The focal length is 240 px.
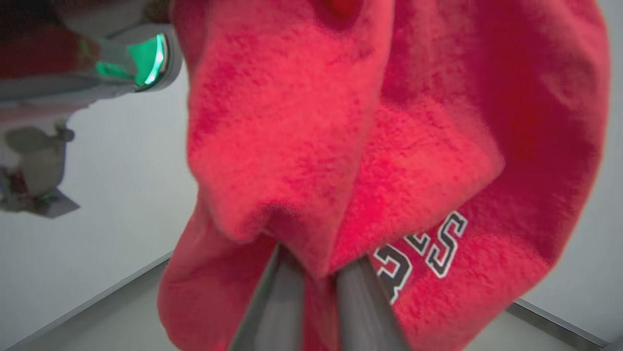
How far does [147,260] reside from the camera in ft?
1.781

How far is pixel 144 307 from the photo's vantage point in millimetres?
542

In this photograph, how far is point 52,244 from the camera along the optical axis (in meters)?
0.380

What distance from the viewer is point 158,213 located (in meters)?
0.522

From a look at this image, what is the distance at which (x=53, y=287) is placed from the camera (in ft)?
1.313

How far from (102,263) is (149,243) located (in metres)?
0.089

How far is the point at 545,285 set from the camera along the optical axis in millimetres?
485

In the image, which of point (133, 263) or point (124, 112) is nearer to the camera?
point (124, 112)

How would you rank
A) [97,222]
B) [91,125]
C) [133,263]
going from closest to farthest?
[91,125] < [97,222] < [133,263]

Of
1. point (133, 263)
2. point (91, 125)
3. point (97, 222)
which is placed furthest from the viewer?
point (133, 263)

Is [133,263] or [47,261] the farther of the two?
[133,263]

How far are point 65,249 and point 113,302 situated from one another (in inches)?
8.71

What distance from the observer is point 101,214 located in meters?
0.430

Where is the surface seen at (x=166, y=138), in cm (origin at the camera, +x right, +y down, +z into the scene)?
(-29.1, -7.4, 47.5)

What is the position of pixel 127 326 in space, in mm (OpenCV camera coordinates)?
(-402, 331, 502)

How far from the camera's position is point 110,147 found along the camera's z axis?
0.404 meters

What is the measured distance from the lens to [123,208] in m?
0.459

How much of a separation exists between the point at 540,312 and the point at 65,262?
0.976m

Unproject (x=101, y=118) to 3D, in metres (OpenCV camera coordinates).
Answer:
(-0.342, -0.092, 0.378)

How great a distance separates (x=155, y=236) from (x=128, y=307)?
0.601ft

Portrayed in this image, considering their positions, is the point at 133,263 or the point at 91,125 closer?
the point at 91,125

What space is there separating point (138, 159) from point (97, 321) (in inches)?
15.11

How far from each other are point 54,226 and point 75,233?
0.117 ft
